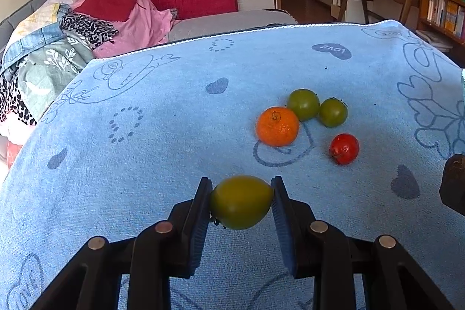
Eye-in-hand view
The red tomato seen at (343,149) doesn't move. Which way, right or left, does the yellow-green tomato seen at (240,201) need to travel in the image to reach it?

Right.

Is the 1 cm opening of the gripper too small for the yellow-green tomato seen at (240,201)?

Yes.

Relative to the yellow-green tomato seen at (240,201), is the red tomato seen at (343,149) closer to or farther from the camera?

Farther.

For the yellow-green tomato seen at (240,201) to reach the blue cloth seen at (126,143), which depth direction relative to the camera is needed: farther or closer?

Farther.

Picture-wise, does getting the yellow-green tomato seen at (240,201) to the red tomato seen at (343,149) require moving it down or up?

Up.

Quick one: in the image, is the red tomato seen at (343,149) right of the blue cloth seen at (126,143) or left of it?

Right.

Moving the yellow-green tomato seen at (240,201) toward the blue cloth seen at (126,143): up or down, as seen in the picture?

Up.

